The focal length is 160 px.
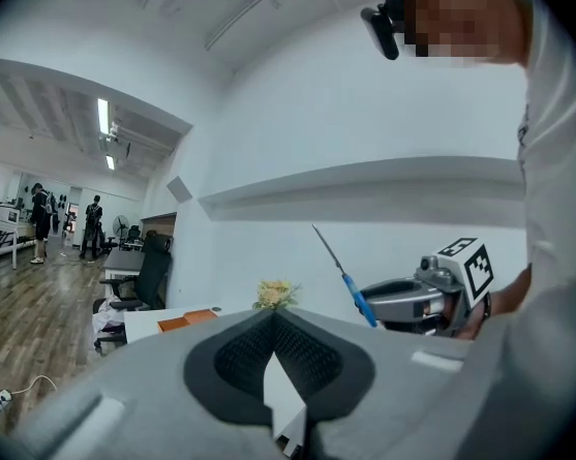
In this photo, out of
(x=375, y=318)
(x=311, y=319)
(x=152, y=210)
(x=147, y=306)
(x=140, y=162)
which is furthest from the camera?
(x=140, y=162)

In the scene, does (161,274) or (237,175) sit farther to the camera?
(161,274)

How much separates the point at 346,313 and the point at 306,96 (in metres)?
0.984

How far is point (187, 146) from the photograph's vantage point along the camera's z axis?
1030 millimetres

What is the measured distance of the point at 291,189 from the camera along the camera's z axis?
772 mm

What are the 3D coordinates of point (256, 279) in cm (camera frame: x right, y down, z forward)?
(-16.9, 27.4, 82.1)

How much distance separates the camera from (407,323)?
15.1cm

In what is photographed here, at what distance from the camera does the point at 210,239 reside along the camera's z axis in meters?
1.180

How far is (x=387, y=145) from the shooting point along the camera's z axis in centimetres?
40.8

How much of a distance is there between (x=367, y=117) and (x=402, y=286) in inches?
21.80

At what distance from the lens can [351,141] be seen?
0.476 m

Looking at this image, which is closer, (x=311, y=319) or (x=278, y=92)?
(x=311, y=319)

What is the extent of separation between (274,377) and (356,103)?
1040mm

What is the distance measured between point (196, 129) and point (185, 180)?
1.591ft

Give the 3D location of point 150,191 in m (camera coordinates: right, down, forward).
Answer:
(-4.033, -1.176, 3.581)

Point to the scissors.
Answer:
[341, 267]

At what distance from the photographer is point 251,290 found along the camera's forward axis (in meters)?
0.826

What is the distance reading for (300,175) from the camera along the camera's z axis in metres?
0.590
